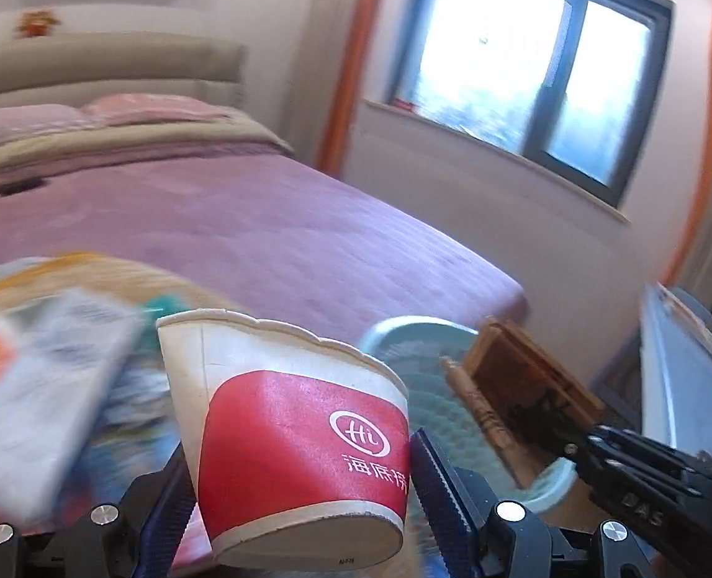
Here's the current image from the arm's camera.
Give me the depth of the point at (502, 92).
180.3 cm
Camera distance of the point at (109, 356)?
15.2 cm
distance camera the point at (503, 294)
113.2 cm
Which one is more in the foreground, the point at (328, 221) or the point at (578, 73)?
the point at (328, 221)
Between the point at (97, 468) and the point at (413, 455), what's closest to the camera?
the point at (413, 455)
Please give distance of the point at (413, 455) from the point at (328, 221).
109.2 cm
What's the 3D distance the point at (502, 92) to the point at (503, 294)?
134.4 cm
